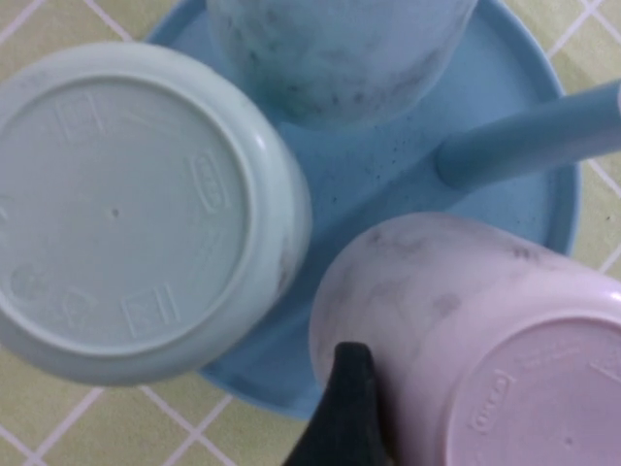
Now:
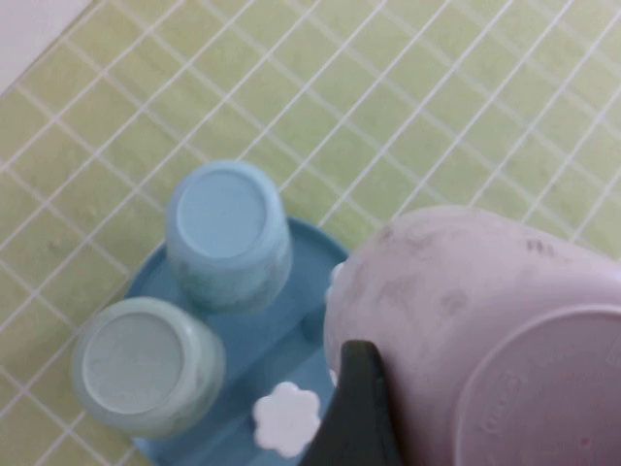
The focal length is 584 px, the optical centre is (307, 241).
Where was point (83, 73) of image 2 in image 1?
out of view
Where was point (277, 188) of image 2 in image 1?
out of view
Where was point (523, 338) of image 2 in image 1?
moved
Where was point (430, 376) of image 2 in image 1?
moved
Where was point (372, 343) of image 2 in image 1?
on the gripper
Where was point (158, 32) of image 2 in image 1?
out of view
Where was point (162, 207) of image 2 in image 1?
out of view
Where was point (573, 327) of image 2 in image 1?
moved
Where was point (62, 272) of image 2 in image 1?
[41, 32]
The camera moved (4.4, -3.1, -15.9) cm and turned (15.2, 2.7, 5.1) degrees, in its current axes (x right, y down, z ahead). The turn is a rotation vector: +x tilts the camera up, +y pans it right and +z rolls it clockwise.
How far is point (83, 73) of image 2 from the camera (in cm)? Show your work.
In image 1: out of view, so can't triangulate
Estimated depth ~ 44.9 cm
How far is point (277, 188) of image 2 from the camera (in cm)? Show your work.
In image 1: out of view, so can't triangulate
Estimated depth ~ 44.3 cm
